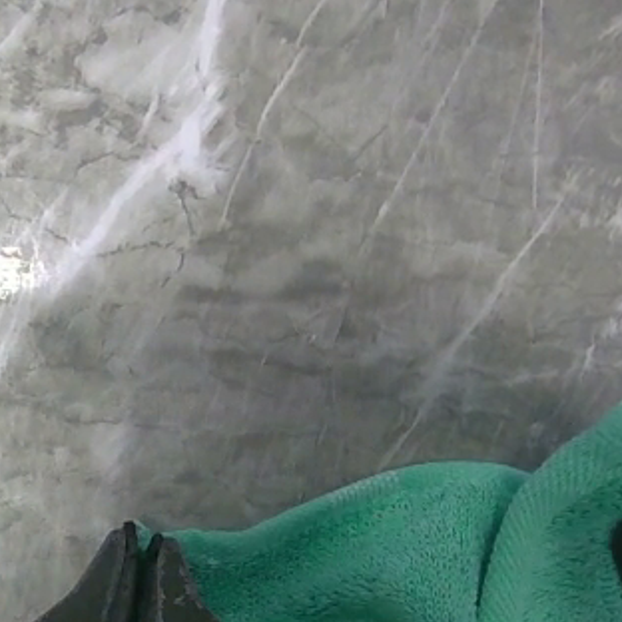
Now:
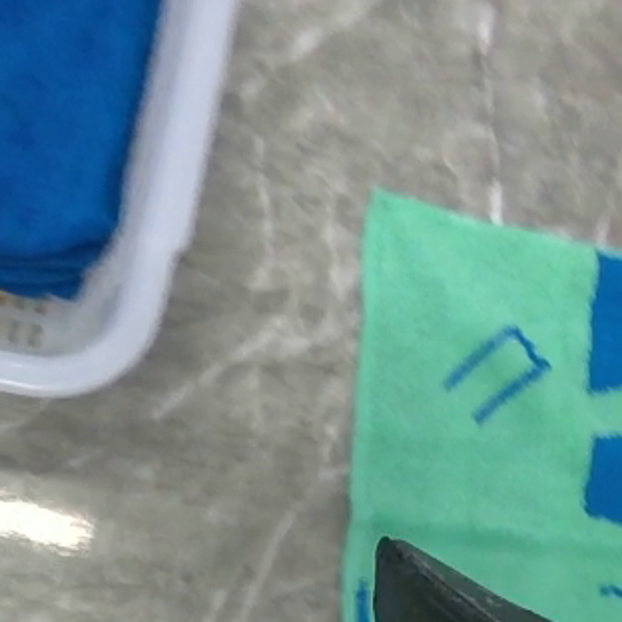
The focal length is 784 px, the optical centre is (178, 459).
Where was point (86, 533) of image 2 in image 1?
out of view
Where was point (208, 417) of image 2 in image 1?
out of view
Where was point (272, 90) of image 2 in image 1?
out of view
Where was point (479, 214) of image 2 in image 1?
out of view
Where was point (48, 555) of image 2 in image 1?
out of view
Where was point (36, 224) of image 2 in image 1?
out of view
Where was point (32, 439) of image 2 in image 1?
out of view
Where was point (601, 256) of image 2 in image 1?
out of view
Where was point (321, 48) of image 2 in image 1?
out of view
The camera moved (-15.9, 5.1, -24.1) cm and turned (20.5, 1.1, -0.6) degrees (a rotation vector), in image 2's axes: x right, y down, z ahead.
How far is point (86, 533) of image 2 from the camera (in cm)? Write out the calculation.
In image 1: out of view, so can't triangulate
Depth by eye: about 34.9 cm
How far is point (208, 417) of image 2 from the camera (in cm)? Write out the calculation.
In image 1: out of view, so can't triangulate
Depth by eye: about 36.7 cm
